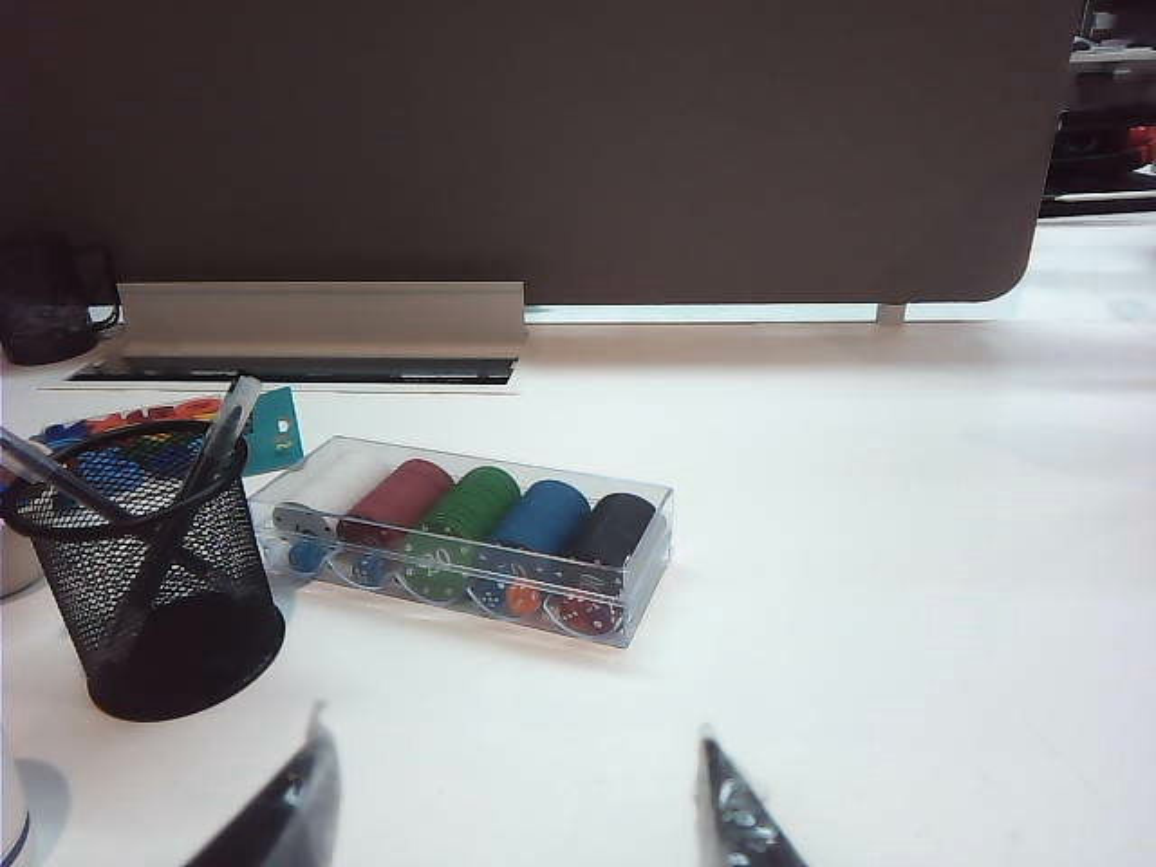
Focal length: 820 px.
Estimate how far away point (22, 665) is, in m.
0.377
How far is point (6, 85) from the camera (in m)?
0.687
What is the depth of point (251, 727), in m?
0.340
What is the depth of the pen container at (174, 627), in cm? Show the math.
Physical span ≈ 12.8 cm
Opposite edges: (102, 434), (229, 696)
Apparent span = √((229 - 102)² + (696 - 434)²) = 291 px
Distance from the camera = focal length × physical span / apparent span = 820 × 12.8 / 291 = 36.1 cm
